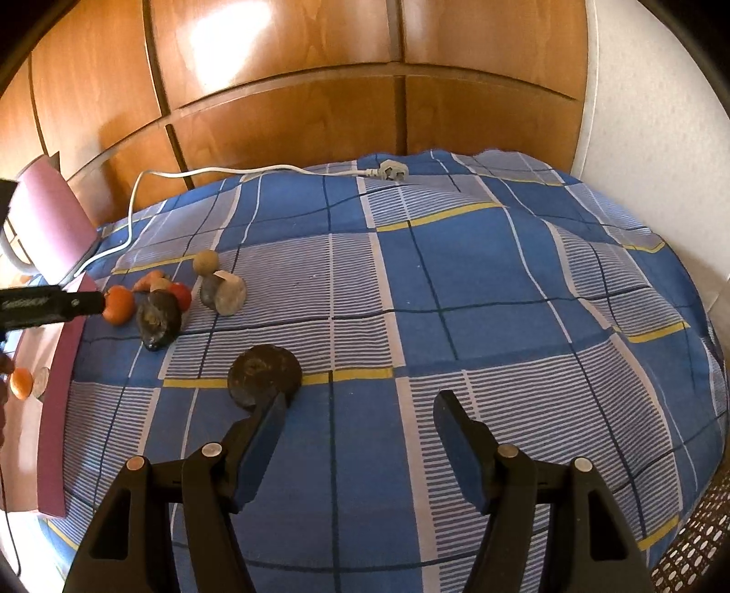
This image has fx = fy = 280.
The spot at pixel (539, 338) lies at roughly 6.6 inches from the camera.
The spot at pixel (486, 232) lies at roughly 8.9 inches from the camera.
The spot at pixel (382, 132) lies at roughly 15.0 inches from the camera.
